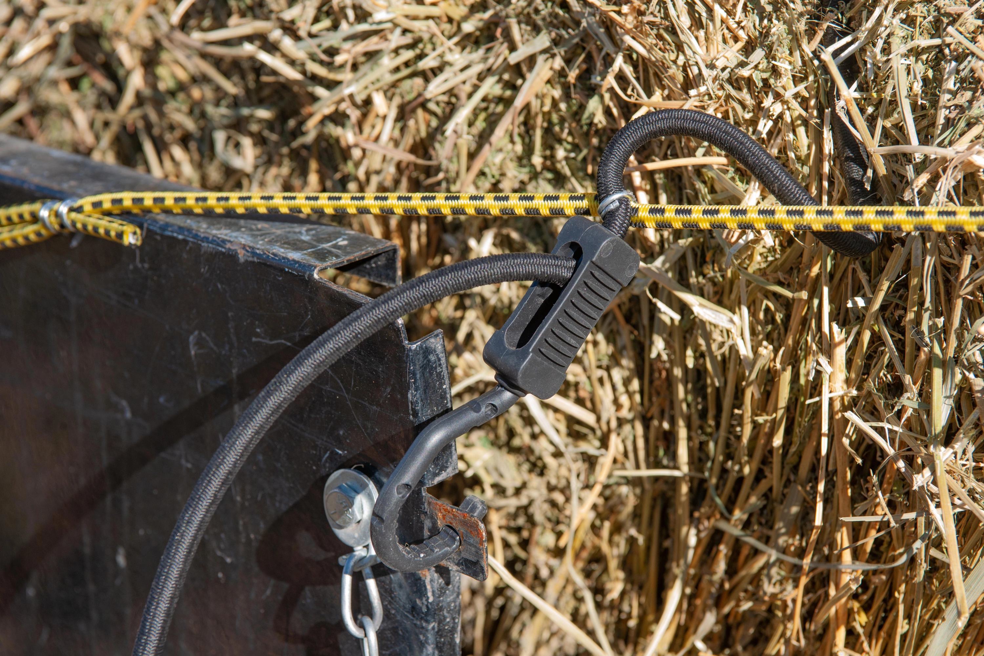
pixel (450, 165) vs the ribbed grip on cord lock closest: ribbed grip on cord lock
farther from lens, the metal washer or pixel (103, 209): pixel (103, 209)
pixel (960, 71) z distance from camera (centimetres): 38.8
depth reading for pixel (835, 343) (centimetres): 43.9
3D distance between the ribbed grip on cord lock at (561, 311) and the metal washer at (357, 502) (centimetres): 12.9
